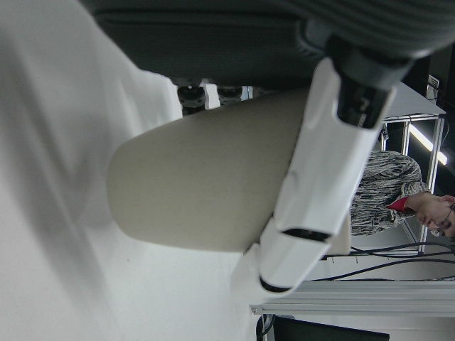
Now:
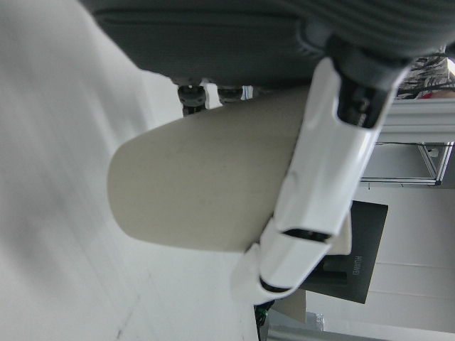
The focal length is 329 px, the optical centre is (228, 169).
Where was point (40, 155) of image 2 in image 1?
out of view
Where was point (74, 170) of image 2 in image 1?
out of view
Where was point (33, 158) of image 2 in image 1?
out of view
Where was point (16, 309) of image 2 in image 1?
out of view
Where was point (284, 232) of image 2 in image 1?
on the gripper
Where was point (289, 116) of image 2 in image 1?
moved
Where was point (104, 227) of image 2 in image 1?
out of view
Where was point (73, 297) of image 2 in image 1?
out of view
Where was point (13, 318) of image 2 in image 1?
out of view
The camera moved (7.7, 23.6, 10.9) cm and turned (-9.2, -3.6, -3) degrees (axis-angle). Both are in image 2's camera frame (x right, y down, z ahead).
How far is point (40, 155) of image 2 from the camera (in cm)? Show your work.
Match in image 1: out of view, so can't triangulate
Estimated depth ≈ 19.4 cm
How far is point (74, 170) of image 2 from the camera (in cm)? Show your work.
Match in image 1: out of view, so can't triangulate
Estimated depth ≈ 22.2 cm
